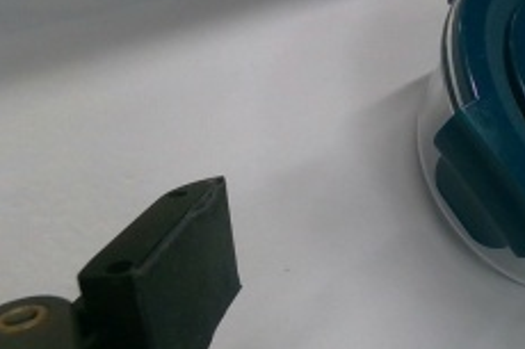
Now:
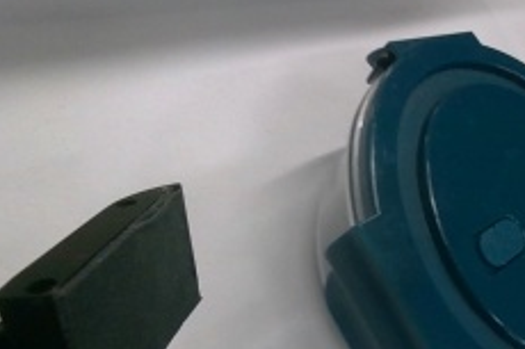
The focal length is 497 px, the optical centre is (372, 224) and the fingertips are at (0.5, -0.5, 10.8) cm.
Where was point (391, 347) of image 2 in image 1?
[499, 211]
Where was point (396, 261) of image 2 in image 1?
[495, 135]
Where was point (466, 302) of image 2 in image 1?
out of view
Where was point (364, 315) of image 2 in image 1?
[473, 189]
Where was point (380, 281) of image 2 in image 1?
[485, 155]
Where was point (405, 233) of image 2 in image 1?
[501, 114]
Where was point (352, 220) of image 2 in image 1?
[453, 109]
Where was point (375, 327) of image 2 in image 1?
[484, 196]
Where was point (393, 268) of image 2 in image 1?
[494, 141]
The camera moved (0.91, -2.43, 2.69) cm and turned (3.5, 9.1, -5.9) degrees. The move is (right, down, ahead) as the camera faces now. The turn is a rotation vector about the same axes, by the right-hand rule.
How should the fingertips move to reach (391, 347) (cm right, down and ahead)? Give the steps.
Same point in image 1: (499, 211)
Lens distortion: small
Corrected for the turn = (499, 211) rotated by (-3.5, -9.1, 5.9) degrees = (417, 250)
Parallax in y = 250 − 347 = -97 px
Pixels from centre = 250 − 224 = 26 px
Depth = (focal length × move down − pixels from centre × move ahead) ÷ parallax = (497 × (-2.43) − 26 × 2.69) ÷ (-97) = (-1207.71 − 69.94) ÷ (-97) = -1277.65 ÷ (-97) = 13.2 cm
Right of the camera = (x − centre x) × depth ÷ focal length = (391 − 372) × 13.2 ÷ 497 = 0.5 cm
Down from the camera = (y − centre y) × depth ÷ focal length = (347 − 224) × 13.2 ÷ 497 = 3.3 cm
Offset = (right, down, depth) − fingertips = (0.5, 3.3, 13.2) − (0.5, -0.5, 10.8) = (0.0, 3.8, 2.4) cm
Between the fingers? no
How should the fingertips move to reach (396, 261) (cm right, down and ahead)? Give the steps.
Same point in image 1: (495, 135)
Lens distortion: small
Corrected for the turn = (495, 135) rotated by (-3.5, -9.1, 5.9) degrees = (420, 177)
Parallax in y = 177 − 261 = -84 px
Pixels from centre = 177 − 224 = -47 px
Depth = (focal length × move down − pixels from centre × move ahead) ÷ parallax = (497 × (-2.43) − (-47) × 2.69) ÷ (-84) = (-1207.71 − (-126.43)) ÷ (-84) = -1081.28 ÷ (-84) = 12.9 cm
Right of the camera = (x − centre x) × depth ÷ focal length = (396 − 372) × 12.9 ÷ 497 = 0.6 cm
Down from the camera = (y − centre y) × depth ÷ focal length = (261 − 224) × 12.9 ÷ 497 = 1.0 cm
Offset = (right, down, depth) − fingertips = (0.6, 1.0, 12.9) − (0.5, -0.5, 10.8) = (0.1, 1.5, 2.1) cm
Between the fingers? no
